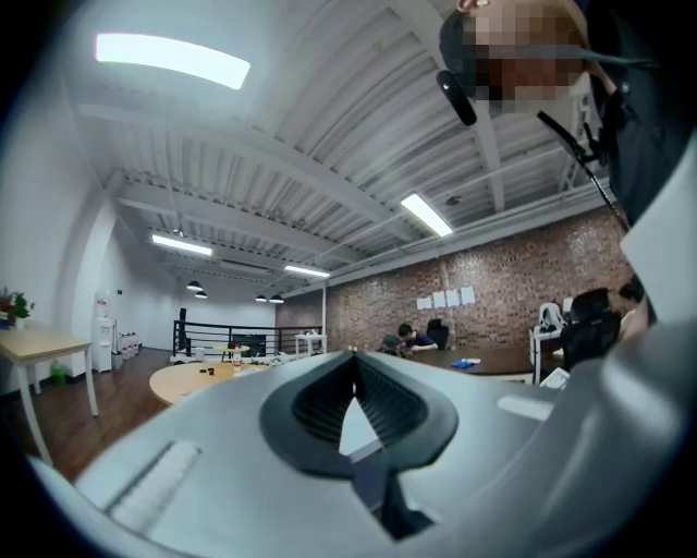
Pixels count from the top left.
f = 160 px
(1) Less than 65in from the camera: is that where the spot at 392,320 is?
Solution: no
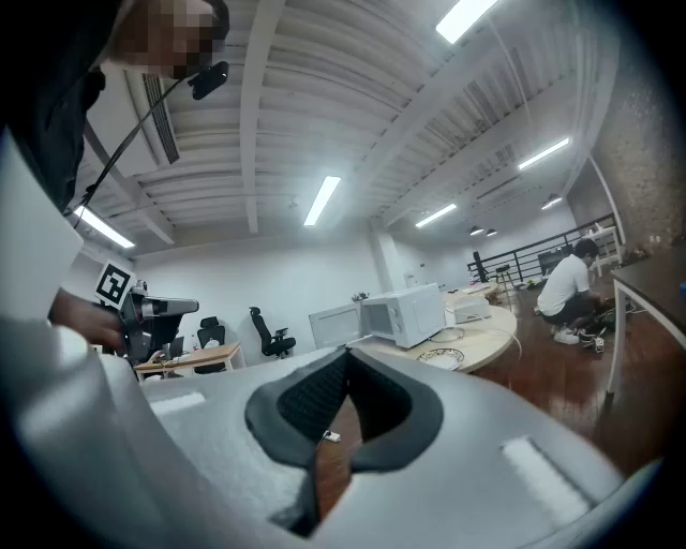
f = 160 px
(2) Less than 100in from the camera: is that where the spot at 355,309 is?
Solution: yes
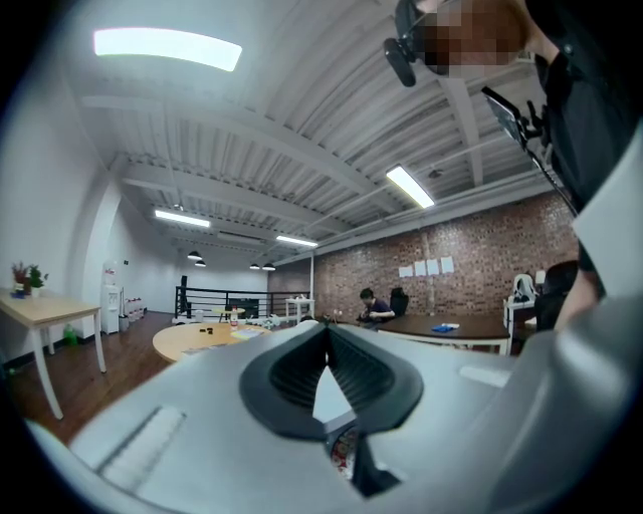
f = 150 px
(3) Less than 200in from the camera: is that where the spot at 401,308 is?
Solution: yes
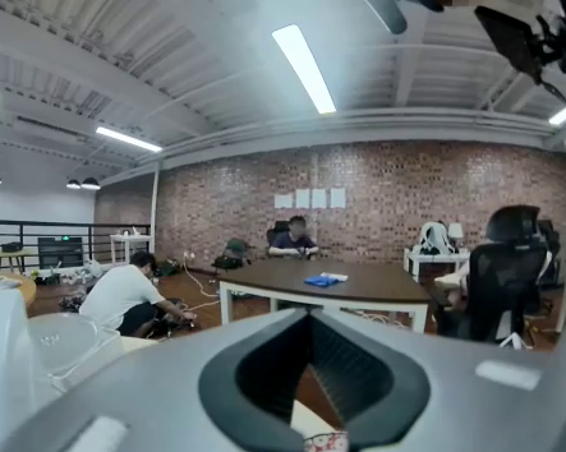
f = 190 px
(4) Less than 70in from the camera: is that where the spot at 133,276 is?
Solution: yes
